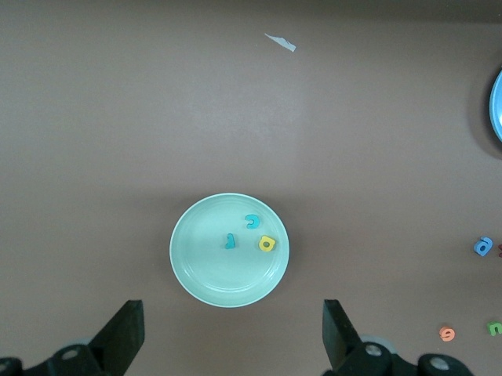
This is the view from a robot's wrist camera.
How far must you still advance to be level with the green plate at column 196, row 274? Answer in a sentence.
The remaining forward travel before the fingers are even with the green plate at column 196, row 274 is 34.7 cm.
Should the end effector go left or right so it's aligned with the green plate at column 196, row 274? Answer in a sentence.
Relative to my fingers, the green plate at column 196, row 274 is on my left.
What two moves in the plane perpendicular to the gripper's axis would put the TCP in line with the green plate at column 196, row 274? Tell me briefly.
Shift 8.8 cm to the left and 11.1 cm down.
